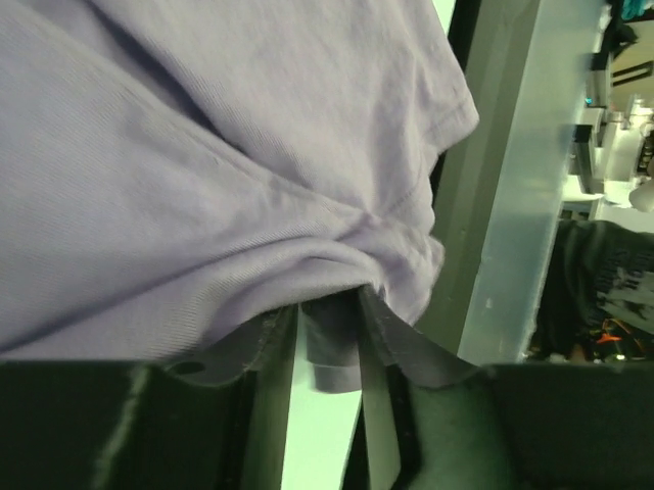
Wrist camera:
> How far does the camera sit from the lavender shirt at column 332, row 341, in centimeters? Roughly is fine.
Depth: 15 centimeters.
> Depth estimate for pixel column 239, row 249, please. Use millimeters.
Roughly 123 millimeters.
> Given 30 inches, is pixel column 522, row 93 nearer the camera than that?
yep
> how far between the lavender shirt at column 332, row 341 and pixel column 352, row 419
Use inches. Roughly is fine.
My estimate is 4 inches.
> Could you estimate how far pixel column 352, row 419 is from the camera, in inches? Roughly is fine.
Estimated at 9 inches.
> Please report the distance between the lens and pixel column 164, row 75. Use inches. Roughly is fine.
I'd say 4 inches.
